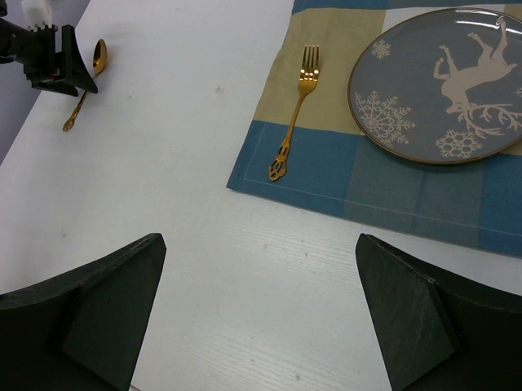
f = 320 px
[request] To keep clear of the golden metal fork at pixel (298, 106), which way should the gripper head, right or left, from the camera's view?
A. left
B. right
[reply] A.
[request] Would a gripper entering from the left border of the photo reach the blue-and-tan checked cloth placemat at pixel (367, 195) sooner than one entering from the right border?
A. no
B. yes
[reply] A.
[request] Would at least one of these be false in the camera view: 'the golden metal fork at pixel (298, 106) is left of the gripper', 'the gripper is right of the golden metal fork at pixel (298, 106)'?
A. no
B. yes
[reply] B.
